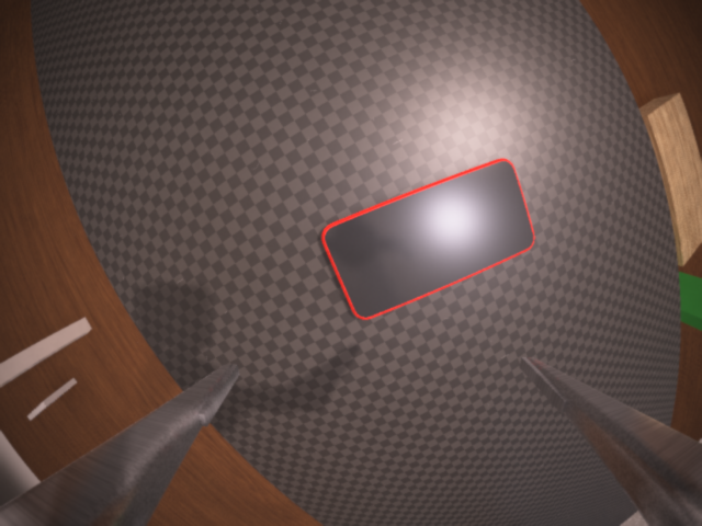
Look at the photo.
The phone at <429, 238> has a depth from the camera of 7.9 in.
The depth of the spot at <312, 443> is 9.5 in.
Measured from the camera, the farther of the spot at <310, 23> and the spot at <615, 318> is the spot at <615, 318>.
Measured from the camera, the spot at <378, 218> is 7.8 in away.
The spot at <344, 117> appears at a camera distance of 7.6 in.
